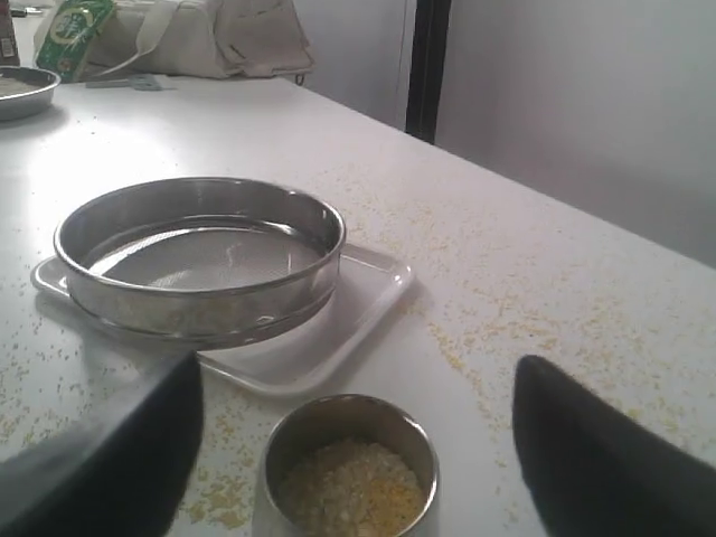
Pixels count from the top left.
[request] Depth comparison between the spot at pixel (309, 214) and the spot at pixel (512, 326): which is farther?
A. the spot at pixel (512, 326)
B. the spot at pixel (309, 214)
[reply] B.
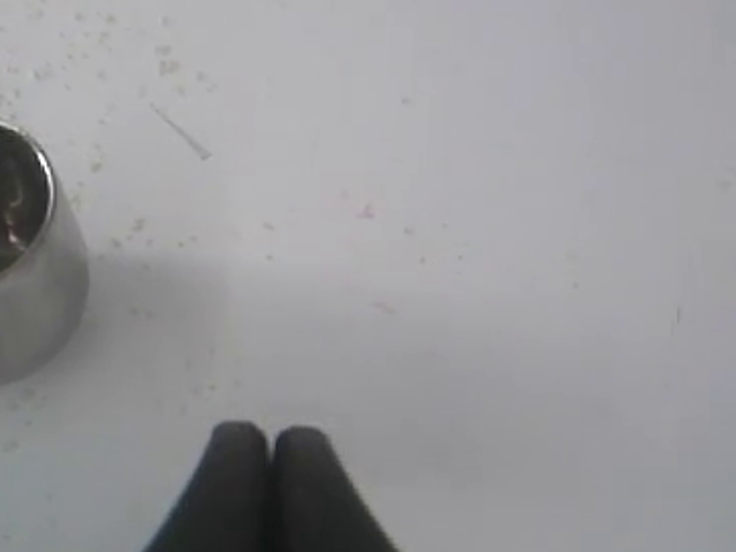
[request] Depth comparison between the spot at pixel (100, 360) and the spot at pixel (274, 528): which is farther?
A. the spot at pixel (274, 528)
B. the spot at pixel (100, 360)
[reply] B.
